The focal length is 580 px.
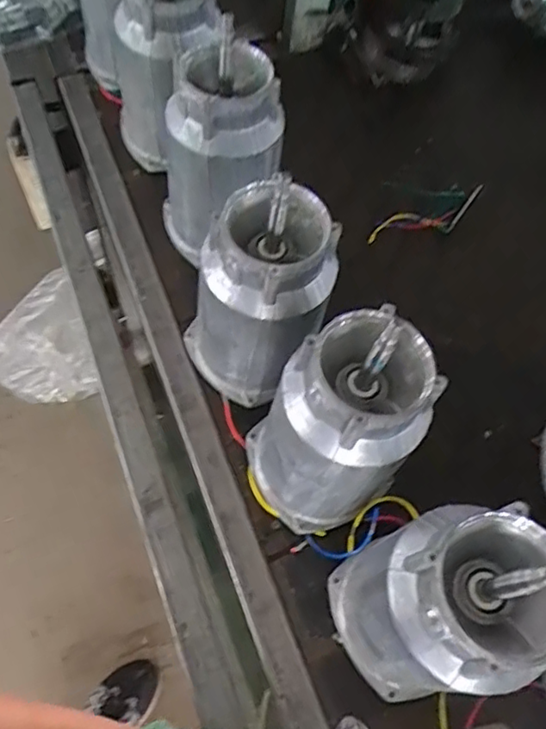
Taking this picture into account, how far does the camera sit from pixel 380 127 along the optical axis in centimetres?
82.6

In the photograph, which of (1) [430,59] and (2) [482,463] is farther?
(1) [430,59]

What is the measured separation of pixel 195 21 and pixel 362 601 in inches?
22.85

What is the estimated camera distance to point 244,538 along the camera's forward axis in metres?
0.557

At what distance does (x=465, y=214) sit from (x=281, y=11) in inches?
16.53

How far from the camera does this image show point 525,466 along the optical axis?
0.681 meters

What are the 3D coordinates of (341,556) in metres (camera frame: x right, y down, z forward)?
(0.065, 0.183, 0.557)

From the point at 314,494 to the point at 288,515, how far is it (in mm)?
65

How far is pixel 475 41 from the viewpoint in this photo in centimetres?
98.0

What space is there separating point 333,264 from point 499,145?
0.520 meters

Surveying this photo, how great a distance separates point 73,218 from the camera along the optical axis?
76.6cm

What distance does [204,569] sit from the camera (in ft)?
3.774

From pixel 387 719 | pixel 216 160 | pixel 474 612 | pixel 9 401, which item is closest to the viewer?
pixel 474 612

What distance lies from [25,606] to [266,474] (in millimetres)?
970

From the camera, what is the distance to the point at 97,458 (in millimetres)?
1477

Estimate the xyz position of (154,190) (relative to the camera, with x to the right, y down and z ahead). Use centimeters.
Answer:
(-14.9, -22.0, 73.8)

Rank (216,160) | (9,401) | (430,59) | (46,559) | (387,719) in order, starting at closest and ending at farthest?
(387,719) < (216,160) < (430,59) < (46,559) < (9,401)

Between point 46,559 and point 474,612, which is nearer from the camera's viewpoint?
point 474,612

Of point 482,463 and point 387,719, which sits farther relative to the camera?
point 482,463

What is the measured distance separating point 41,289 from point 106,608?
70.8 cm

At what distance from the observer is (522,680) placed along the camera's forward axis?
36.7 centimetres

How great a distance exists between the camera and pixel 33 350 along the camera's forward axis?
4.326ft

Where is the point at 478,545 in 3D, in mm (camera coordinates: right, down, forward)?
(136, 119, 386)
